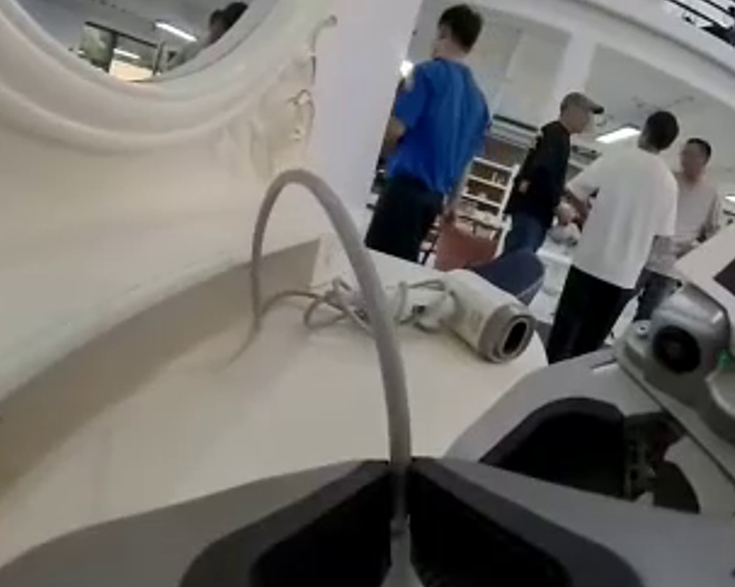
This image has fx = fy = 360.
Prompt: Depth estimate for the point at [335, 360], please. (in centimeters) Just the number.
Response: 31.8

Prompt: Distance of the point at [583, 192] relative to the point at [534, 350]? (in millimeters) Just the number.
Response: 1655

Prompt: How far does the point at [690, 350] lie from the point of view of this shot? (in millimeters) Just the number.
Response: 91

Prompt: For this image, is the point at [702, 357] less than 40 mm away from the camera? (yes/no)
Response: No

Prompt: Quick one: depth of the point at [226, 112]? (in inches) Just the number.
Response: 12.7

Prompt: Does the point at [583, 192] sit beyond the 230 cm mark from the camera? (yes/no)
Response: No

